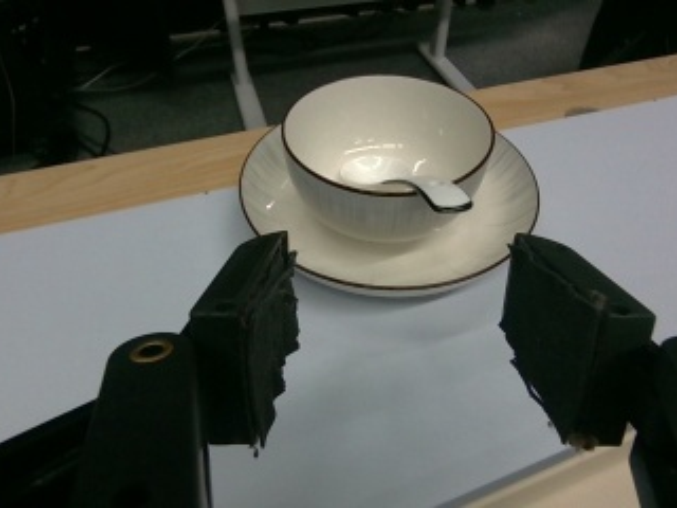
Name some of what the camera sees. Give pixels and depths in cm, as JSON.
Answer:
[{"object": "white ceramic spoon", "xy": [417, 189], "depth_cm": 19.7}, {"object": "matching cream saucer", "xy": [500, 227], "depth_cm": 27.3}]

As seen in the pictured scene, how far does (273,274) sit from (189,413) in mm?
36

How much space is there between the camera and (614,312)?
7.2 centimetres

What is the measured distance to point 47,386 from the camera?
22.7 cm

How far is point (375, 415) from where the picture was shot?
8.40 inches

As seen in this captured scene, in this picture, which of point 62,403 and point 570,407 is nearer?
point 570,407

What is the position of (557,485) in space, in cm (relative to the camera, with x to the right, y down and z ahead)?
(9.0, 9.5, 18.3)

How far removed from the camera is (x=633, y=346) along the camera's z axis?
7.1 centimetres

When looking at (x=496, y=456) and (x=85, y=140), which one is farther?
(x=85, y=140)

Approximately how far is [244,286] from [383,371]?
6.34 inches

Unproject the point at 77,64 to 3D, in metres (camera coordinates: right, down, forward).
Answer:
(-0.984, -0.716, 1.753)

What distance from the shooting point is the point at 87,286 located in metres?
0.268

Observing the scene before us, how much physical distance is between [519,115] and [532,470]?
1.091 feet

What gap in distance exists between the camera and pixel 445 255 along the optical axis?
0.268 metres

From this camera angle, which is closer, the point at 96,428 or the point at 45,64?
the point at 96,428

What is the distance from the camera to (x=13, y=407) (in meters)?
0.220

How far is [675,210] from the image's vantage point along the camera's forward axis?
0.993ft

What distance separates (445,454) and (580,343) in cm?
14.6
